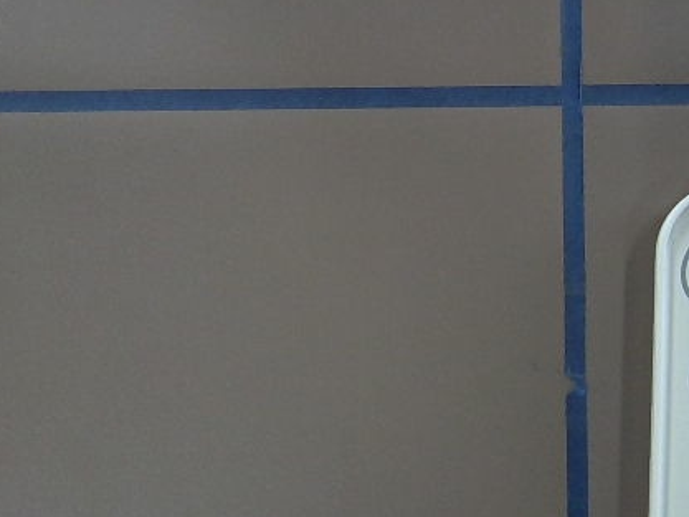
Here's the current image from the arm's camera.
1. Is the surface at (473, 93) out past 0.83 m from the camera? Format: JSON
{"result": false}
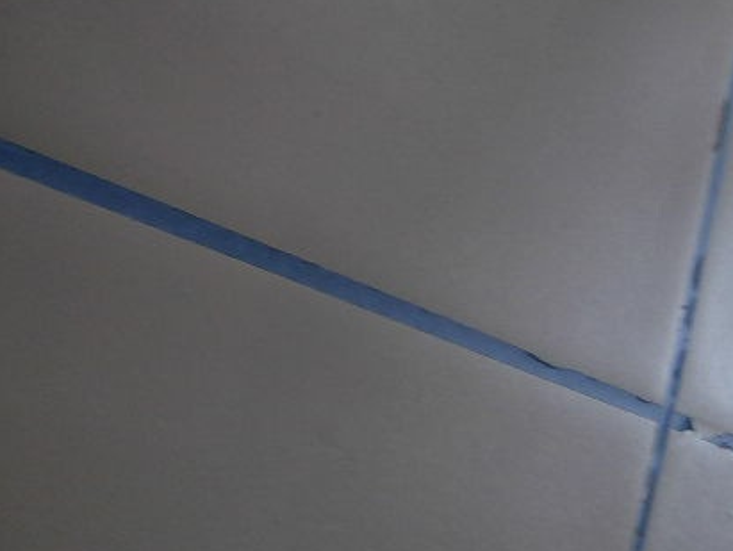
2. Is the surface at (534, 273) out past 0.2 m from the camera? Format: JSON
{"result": true}
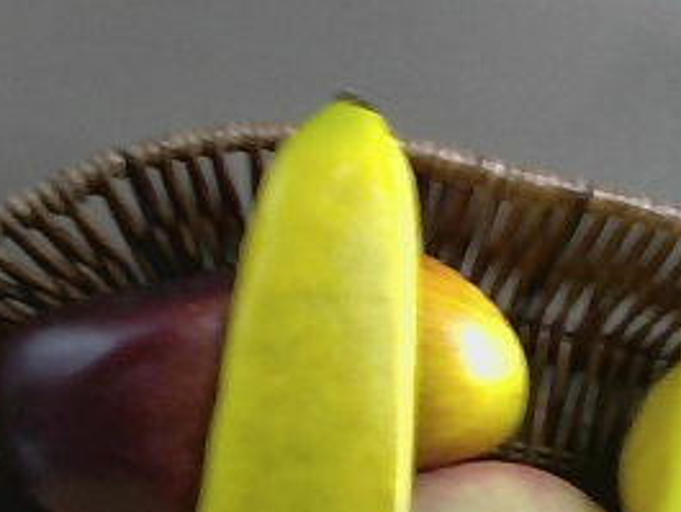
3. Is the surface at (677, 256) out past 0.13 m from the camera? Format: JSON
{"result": true}
